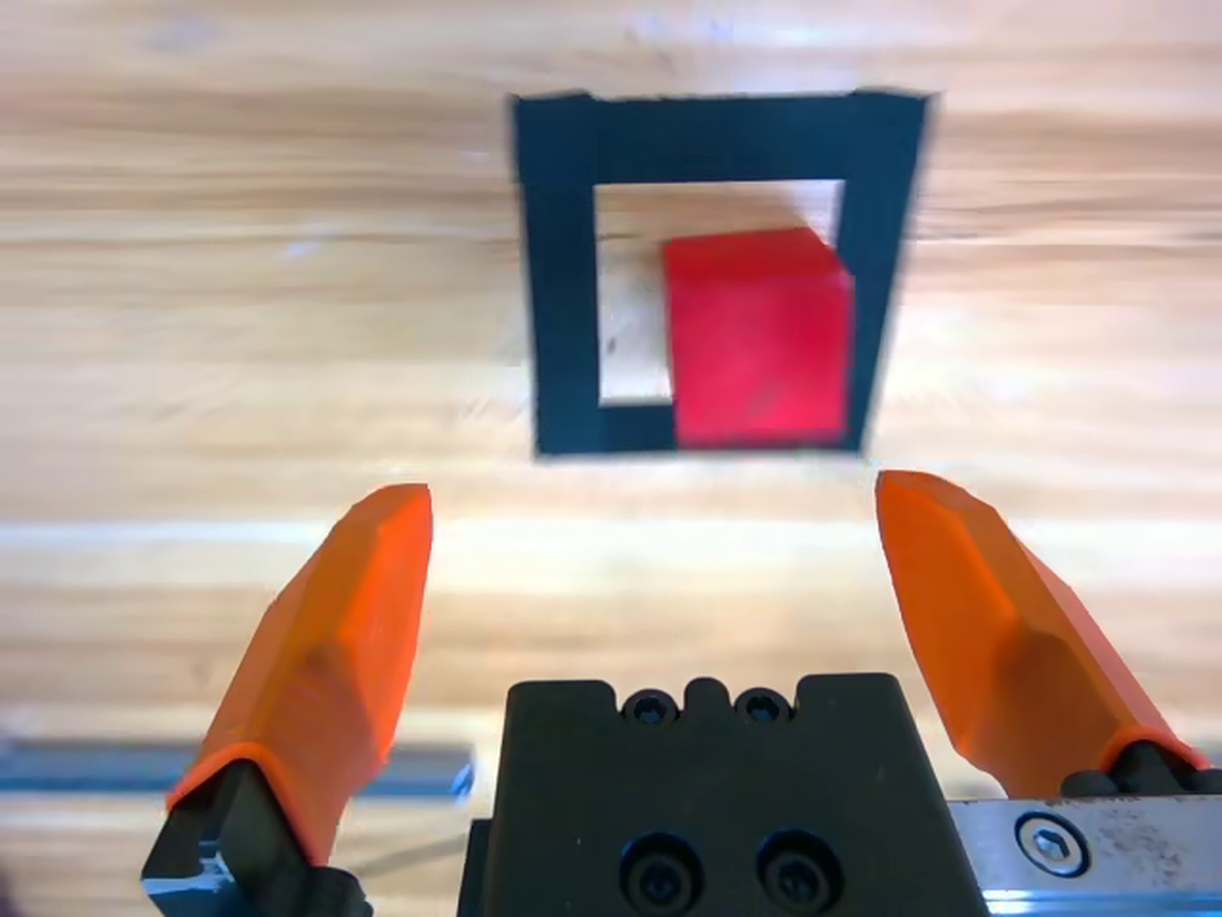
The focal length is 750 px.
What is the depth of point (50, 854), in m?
0.36
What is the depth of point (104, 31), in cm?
17.4
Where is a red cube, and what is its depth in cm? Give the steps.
Location: (757, 300)
Endpoints: (671, 346), (852, 332)
Size in the image = sqrt((852 - 671)**2 + (346 - 332)**2) = 182 px
True size ~ 4.0 cm
Depth = focal length * true size / size in the image = 750 * 4.0 / 182 = 16.5 cm
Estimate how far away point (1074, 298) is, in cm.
20.4
